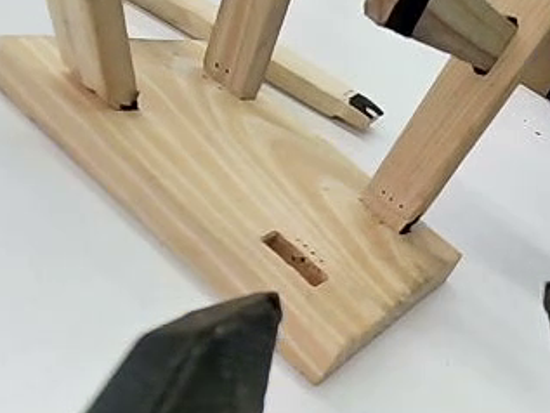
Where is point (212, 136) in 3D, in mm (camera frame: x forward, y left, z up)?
(312, 32, 38)

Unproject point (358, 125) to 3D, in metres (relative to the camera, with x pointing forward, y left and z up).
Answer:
(0.442, -0.069, 0.067)

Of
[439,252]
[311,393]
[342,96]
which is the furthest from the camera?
[342,96]

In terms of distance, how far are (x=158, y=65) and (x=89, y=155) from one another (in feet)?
0.30

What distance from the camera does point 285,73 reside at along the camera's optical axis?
1.424 feet

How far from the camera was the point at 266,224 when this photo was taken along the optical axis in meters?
0.26

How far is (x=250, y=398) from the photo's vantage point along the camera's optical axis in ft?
0.28

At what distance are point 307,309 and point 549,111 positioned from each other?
75.6cm

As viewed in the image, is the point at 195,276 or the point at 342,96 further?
the point at 342,96

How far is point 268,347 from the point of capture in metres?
0.10

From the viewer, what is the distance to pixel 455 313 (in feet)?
1.00

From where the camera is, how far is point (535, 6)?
246 millimetres

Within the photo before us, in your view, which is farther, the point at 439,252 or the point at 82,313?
the point at 439,252

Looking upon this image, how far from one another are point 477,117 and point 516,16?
0.05m

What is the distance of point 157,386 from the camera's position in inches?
2.55

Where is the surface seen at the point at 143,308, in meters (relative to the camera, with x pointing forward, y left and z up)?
(0.237, 0.055, -0.044)

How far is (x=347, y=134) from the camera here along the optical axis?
439mm

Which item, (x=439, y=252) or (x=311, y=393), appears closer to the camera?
(x=311, y=393)

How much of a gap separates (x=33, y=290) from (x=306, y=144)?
0.18 m

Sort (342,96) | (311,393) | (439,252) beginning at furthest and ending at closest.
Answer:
(342,96)
(439,252)
(311,393)

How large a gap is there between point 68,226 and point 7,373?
0.08 metres

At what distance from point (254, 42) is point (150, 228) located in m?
0.14

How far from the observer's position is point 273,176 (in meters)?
0.30
